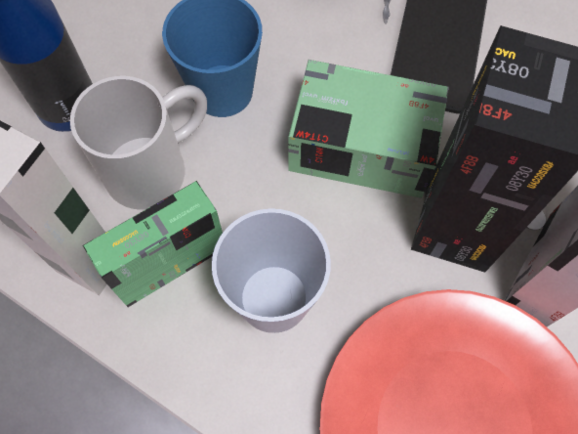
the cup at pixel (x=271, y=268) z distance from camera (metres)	0.540
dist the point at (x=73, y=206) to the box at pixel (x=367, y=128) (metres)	0.232
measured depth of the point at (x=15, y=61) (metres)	0.498
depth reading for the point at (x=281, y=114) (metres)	0.601
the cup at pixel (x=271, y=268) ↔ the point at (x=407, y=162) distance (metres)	0.139
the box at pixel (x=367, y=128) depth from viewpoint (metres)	0.524
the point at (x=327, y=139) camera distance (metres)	0.520
